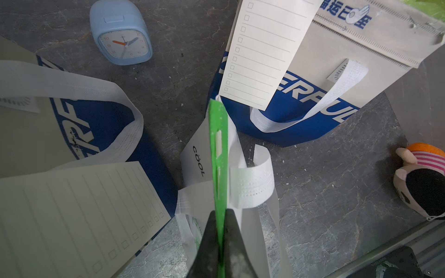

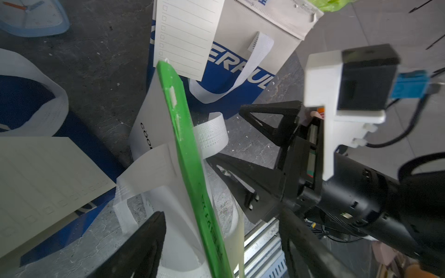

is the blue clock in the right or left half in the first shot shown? left
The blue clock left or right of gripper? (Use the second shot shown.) left
